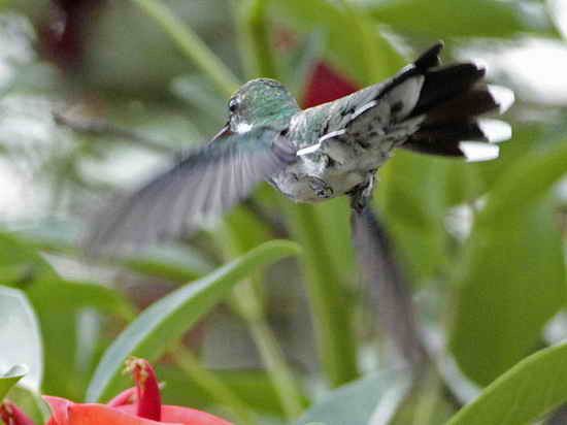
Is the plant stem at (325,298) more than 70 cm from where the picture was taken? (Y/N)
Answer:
N.
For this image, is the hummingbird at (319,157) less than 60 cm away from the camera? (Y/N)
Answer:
Y.
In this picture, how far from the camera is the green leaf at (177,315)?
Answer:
Roughly 37.3 cm.
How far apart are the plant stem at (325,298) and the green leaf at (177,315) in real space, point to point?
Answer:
Roughly 8.8 cm.
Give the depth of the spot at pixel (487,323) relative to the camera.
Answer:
Roughly 50.6 cm.
